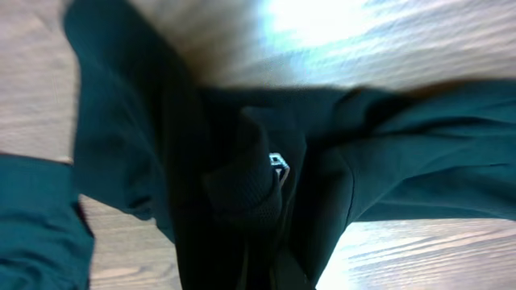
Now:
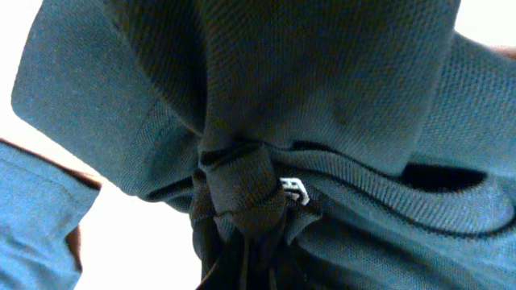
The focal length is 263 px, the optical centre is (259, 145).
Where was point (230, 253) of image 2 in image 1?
on the gripper
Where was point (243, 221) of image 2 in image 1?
moved
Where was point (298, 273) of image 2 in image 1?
on the gripper
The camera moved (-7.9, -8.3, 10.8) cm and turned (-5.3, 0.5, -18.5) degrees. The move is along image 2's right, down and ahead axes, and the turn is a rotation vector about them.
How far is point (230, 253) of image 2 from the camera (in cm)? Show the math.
Same point in image 1: it moves with the camera, so can't triangulate
Depth ~ 7.0 cm
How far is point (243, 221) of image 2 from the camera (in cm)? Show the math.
Same point in image 1: it moved, so can't triangulate
Depth ~ 8.6 cm
